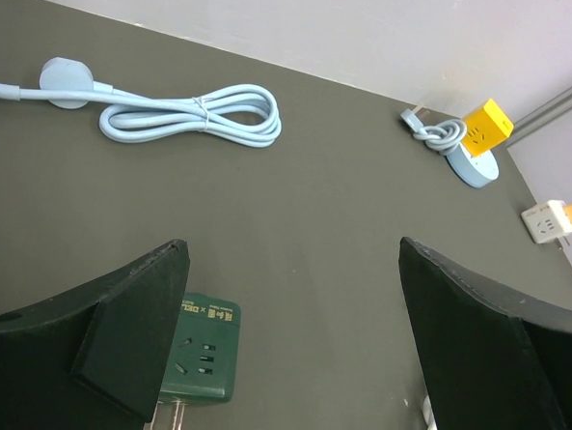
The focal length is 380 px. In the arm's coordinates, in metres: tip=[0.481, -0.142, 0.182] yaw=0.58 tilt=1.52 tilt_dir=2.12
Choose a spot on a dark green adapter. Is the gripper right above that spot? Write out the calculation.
Dark green adapter: at (204, 362)
Where the gripper would land: (202, 321)
Error right in the picture: about 0.005 m
Error up in the picture: about -0.022 m
Picture right, in the arm's axes = (cos(yaw), sin(yaw)) = (cos(0.58), sin(0.58)) = (0.836, 0.548)
Picture up, in the arm's axes = (-sin(yaw), cos(yaw)) = (-0.548, 0.836)
Move = error right * picture right + error up * picture up = 0.005 * (0.836, 0.548) + (-0.022) * (-0.548, 0.836) = (0.016, -0.016) m
New position = tip + move = (0.481, -0.142) + (0.016, -0.016) = (0.497, -0.158) m
Length of the move = sqrt(0.016^2 + (-0.016)^2) = 0.023 m
Lined up (within 0.02 m)? 0.023 >= 0.02, so no
